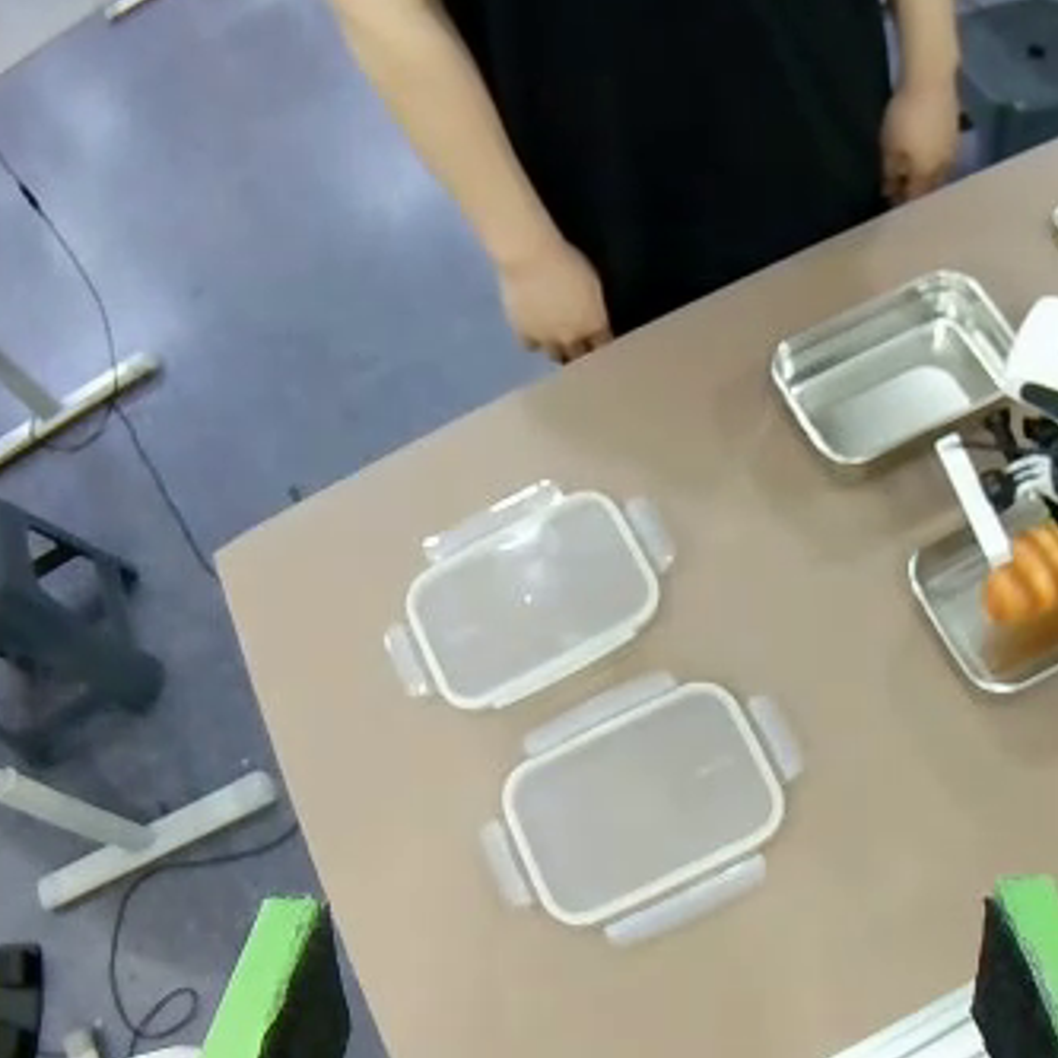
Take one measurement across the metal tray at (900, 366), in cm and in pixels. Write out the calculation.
True size ~ 18.3 cm
Edge pixels: (799, 418), (998, 318)
Apparent size = sqrt((998 - 799)**2 + (418 - 318)**2) = 223 px
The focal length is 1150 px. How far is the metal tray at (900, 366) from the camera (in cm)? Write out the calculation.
Depth = focal length * true size / apparent size = 1150 * 18.3 / 223 = 94.4 cm
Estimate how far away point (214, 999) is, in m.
1.719
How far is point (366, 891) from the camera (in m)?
0.823
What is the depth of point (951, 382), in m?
0.917
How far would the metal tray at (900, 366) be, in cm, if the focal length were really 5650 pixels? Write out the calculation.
Depth = focal length * true size / apparent size = 5650 * 18.3 / 223 = 463.7 cm
